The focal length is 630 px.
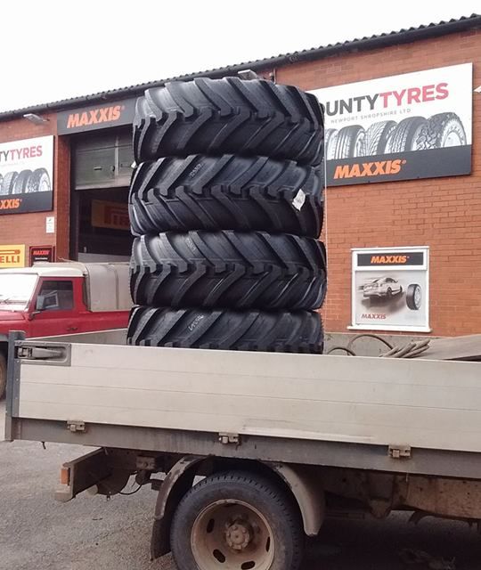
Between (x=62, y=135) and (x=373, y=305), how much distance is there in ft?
28.6

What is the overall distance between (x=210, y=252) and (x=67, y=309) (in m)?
7.25

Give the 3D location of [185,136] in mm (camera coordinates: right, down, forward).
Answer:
(-367, -993, 4219)

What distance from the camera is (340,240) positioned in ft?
35.6

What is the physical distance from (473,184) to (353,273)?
2.40m

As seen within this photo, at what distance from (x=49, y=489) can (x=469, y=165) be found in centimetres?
755

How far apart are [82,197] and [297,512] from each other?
1401 cm

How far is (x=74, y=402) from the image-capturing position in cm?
372

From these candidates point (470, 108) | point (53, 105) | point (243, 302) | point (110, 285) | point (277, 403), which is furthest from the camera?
point (53, 105)

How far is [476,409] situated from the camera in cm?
311

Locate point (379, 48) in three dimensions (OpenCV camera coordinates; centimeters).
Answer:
(233, -396, 1054)

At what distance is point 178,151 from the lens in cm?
427

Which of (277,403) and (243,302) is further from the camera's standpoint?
(243,302)

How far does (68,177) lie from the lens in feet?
50.4

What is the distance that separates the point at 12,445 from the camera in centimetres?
732

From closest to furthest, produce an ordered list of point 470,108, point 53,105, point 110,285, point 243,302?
point 243,302
point 470,108
point 110,285
point 53,105

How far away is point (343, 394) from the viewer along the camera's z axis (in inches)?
129

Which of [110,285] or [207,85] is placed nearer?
[207,85]

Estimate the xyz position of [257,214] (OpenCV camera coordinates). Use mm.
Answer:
(115, -469, 4172)

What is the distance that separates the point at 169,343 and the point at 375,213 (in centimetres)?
721

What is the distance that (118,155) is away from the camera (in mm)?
14805

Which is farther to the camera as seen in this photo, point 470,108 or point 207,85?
point 470,108

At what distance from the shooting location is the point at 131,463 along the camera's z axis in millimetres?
4082
